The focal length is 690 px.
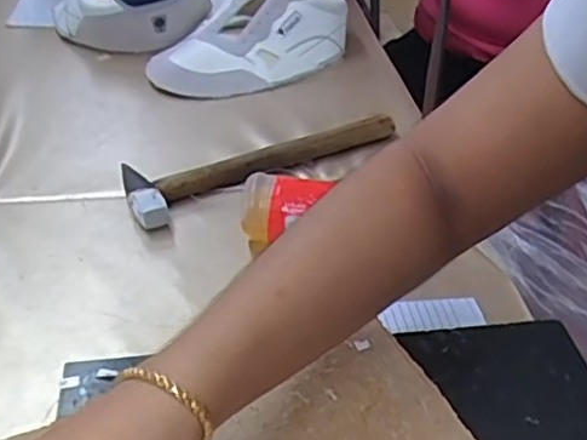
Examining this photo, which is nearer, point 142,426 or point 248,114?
point 142,426

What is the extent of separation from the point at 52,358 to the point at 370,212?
22.5 cm

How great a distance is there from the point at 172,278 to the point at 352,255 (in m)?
0.200

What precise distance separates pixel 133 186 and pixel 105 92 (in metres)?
0.219

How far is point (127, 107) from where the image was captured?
2.288 ft

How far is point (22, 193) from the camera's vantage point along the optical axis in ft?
1.897

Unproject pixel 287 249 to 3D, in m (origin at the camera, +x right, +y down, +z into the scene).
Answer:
(-0.003, 0.014, 0.333)

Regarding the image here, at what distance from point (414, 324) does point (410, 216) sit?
0.435ft

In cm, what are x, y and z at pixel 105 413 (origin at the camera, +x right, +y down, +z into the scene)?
(-7.2, 7.4, 26.5)

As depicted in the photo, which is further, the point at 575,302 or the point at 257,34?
the point at 257,34

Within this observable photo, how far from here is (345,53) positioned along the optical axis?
31.15 inches

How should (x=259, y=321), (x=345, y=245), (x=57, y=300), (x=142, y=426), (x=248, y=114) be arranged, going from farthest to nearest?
1. (x=248, y=114)
2. (x=57, y=300)
3. (x=345, y=245)
4. (x=259, y=321)
5. (x=142, y=426)

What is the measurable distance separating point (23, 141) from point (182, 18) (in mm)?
250

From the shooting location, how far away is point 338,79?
755 millimetres

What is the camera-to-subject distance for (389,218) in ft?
1.159

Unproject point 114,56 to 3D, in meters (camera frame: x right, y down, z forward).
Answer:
(-0.201, -0.183, 0.787)

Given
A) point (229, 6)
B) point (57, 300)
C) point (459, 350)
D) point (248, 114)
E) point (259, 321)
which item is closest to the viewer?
point (259, 321)

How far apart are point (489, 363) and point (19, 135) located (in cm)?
46.1

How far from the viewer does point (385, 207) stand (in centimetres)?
35.3

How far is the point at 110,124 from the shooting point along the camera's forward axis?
66.2cm

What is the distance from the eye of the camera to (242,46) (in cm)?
74.0

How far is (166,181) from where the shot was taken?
553 mm

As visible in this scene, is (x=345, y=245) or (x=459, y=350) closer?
(x=345, y=245)
